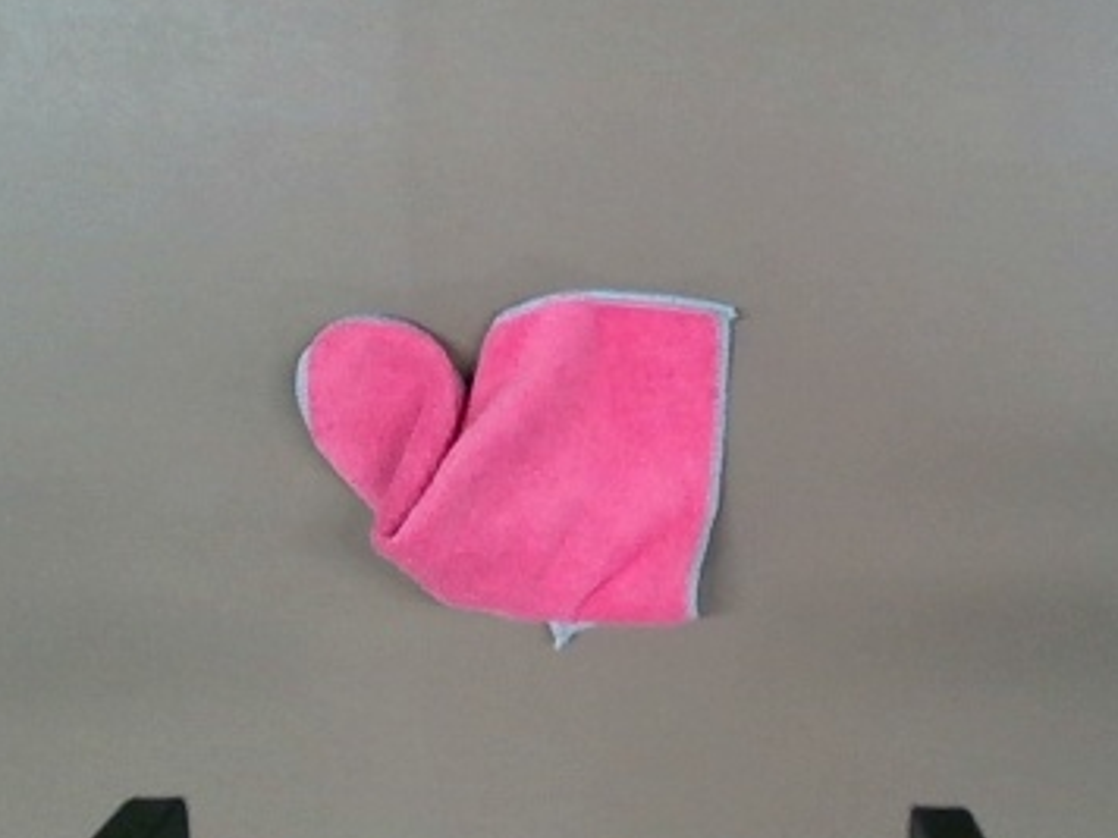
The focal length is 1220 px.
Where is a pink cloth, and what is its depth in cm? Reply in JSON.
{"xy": [548, 494], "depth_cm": 54.2}
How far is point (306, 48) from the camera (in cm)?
52.7
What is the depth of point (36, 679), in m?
0.58
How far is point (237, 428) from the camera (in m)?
0.56
